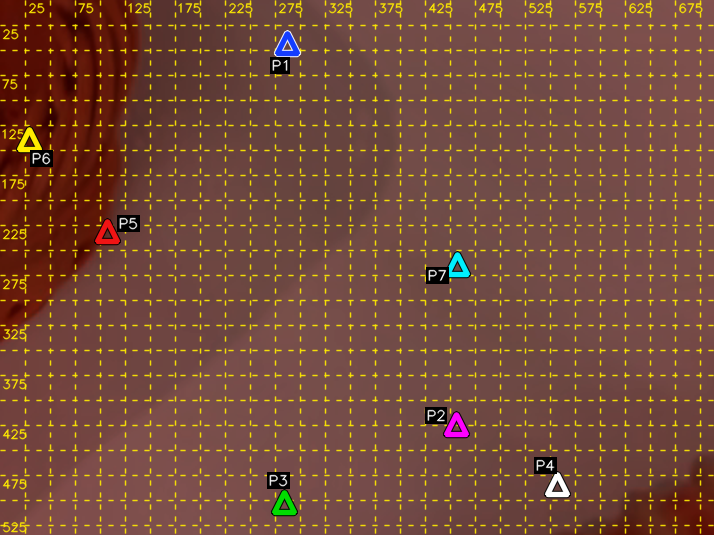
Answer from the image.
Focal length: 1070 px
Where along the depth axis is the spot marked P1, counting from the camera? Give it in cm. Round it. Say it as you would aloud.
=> Twenty-eight centimetres.
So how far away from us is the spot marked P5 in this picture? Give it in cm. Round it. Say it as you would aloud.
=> Twenty-seven centimetres.
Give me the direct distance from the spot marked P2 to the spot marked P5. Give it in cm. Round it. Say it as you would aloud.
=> Ten centimetres.
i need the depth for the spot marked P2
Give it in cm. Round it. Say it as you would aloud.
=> Twenty-four centimetres.
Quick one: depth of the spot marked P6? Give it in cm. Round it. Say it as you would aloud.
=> Seventeen centimetres.
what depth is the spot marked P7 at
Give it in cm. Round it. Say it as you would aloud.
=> Twenty-five centimetres.
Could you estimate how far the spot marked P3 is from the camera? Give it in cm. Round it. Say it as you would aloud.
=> Twenty-four centimetres.
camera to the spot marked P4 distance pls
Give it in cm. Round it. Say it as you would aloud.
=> Twenty-three centimetres.
